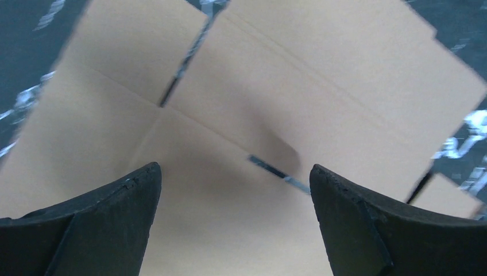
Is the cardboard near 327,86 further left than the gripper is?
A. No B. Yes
A.

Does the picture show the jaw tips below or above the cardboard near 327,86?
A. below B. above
A.

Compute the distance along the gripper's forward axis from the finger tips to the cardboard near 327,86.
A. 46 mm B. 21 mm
A.

